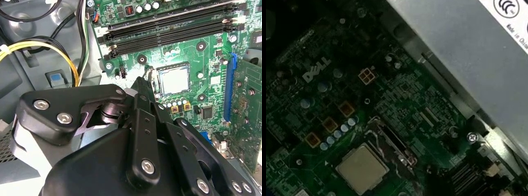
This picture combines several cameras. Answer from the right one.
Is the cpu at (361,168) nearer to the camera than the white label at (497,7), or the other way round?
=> The white label
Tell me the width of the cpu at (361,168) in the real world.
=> Approx. 3.4 centimeters
